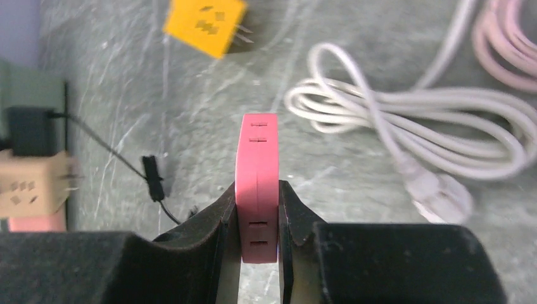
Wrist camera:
Query: quick depth q: does the pink socket block seen at (x=256, y=164) need to go farther from the cam or closer to the cam to get to the beige socket cube seen at (x=34, y=177)?
Result: farther
Query: In terms of the image's left and right, which way does the beige socket cube seen at (x=34, y=177) go to reach the pink socket block seen at (x=256, y=164)?
Result: right
Query: Does the pink socket block seen at (x=256, y=164) come in wider than 40 millimeters?
Result: No.
